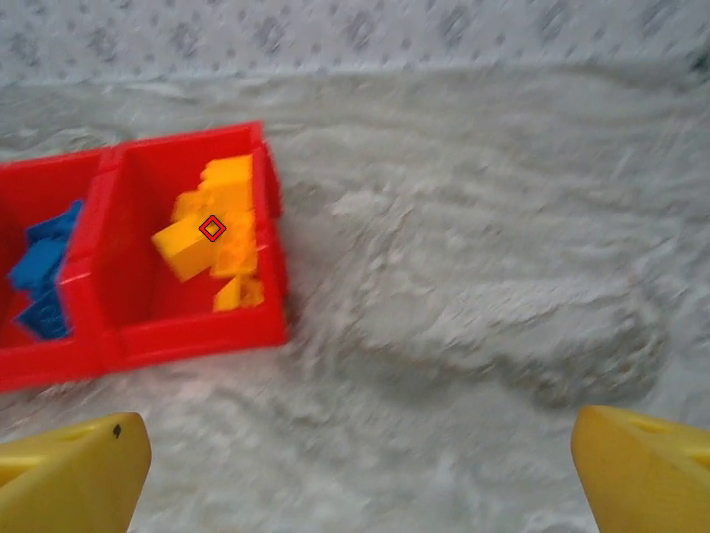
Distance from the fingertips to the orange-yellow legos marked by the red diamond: 285 mm.
